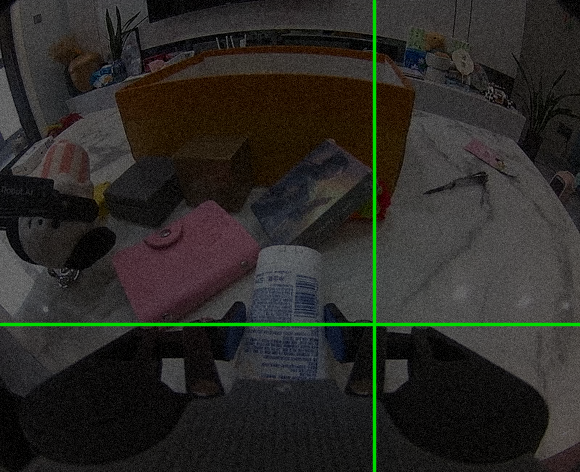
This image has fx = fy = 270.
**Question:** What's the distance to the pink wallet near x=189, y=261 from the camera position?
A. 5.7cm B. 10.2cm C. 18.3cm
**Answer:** C. 18.3cm

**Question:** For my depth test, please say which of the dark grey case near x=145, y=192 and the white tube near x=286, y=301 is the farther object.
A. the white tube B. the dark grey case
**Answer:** B. the dark grey case

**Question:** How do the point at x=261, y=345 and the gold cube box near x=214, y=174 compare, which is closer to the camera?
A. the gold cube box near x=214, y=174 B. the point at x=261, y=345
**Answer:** B. the point at x=261, y=345

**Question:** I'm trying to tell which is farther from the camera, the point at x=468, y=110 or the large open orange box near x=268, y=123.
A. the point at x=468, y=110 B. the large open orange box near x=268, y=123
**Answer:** A. the point at x=468, y=110

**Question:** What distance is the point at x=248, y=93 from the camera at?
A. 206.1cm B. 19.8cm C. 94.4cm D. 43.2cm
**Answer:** B. 19.8cm

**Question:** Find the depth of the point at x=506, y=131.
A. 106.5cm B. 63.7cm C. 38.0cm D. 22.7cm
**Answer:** A. 106.5cm

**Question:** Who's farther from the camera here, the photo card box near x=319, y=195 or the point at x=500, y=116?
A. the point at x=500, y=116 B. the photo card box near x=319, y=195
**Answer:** A. the point at x=500, y=116

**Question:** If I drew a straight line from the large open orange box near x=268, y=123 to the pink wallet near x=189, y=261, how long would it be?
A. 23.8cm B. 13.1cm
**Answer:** B. 13.1cm

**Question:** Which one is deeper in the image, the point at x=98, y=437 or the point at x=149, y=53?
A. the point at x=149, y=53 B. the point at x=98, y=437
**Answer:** A. the point at x=149, y=53

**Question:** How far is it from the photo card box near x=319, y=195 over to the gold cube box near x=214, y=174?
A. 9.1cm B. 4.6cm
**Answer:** A. 9.1cm

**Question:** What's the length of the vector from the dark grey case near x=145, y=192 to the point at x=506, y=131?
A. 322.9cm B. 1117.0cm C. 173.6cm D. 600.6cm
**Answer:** C. 173.6cm

